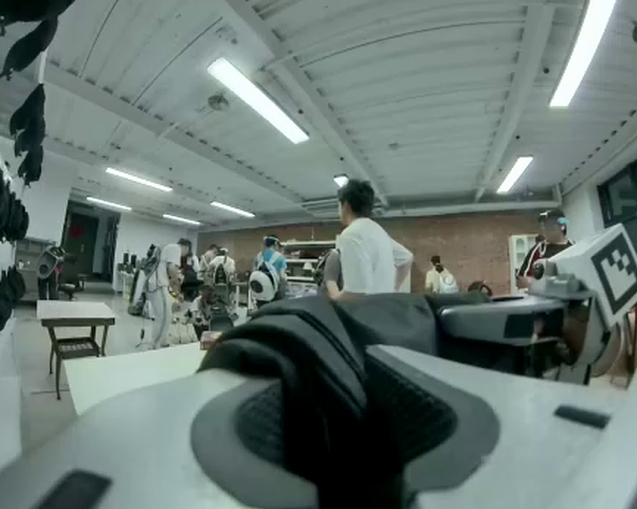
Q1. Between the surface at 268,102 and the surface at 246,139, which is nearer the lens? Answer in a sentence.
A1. The surface at 268,102 is closer.

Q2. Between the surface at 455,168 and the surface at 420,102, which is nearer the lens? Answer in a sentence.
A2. The surface at 420,102 is closer.

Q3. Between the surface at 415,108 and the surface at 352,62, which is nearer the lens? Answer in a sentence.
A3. The surface at 352,62 is closer.

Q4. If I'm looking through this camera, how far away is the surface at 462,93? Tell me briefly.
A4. Maybe 1.59 m.

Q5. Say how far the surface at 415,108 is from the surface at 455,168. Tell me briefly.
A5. About 1.69 m apart.

